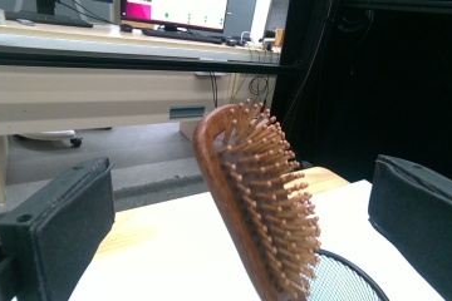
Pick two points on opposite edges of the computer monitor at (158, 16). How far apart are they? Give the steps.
Real size: about 60.3 cm
Opposite edges: (121, 16), (225, 16)
Apparent size = 225 - 121 = 104 px
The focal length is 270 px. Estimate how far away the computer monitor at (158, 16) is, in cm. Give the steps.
Depth = focal length * real size / apparent size = 270 * 60.3 / 104 = 156.5 cm
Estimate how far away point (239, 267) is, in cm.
31.9
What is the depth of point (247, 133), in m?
0.152
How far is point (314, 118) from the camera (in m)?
1.438
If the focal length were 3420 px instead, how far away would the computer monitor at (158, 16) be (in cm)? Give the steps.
Depth = focal length * real size / apparent size = 3420 * 60.3 / 104 = 1982.9 cm
